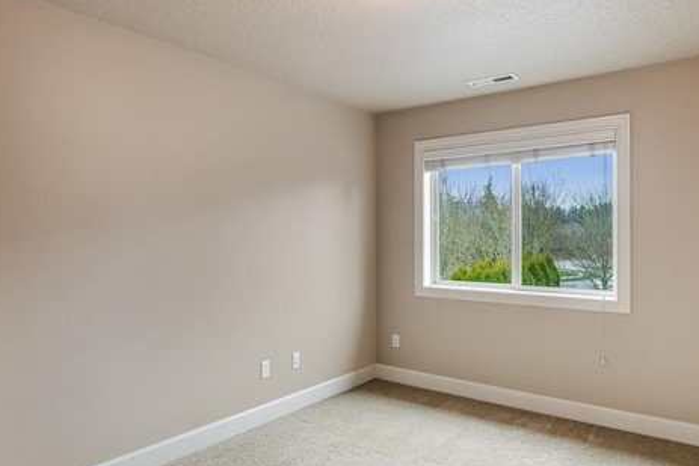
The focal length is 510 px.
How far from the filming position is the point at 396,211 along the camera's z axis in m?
4.74

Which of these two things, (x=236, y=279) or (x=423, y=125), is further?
(x=423, y=125)

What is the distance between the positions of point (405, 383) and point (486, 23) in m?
3.11

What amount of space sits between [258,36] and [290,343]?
220 cm

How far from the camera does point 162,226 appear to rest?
9.79ft

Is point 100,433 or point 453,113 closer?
point 100,433

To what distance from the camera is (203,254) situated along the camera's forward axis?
127 inches

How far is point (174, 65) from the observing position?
3.05 metres

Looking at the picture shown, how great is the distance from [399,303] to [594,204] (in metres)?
1.82

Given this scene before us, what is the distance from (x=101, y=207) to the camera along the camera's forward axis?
2688 millimetres

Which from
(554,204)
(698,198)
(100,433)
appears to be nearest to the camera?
(100,433)

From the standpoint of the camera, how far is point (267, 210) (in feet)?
12.1

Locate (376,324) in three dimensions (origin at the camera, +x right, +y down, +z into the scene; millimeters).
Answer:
(252, 880, 4848)

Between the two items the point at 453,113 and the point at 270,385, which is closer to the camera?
the point at 270,385

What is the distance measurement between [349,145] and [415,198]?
0.76m

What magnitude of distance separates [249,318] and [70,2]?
217 centimetres

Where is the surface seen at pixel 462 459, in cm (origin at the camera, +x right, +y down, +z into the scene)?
(68, 138, 311)

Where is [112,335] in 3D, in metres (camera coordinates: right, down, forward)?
(-1.30, 0.56, 2.72)

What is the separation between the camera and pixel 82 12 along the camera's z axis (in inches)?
102

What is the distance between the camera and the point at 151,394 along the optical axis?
2911 millimetres

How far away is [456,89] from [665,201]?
1661 mm

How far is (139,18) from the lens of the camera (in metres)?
2.67

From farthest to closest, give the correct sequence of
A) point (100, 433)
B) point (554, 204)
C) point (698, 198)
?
point (554, 204) → point (698, 198) → point (100, 433)
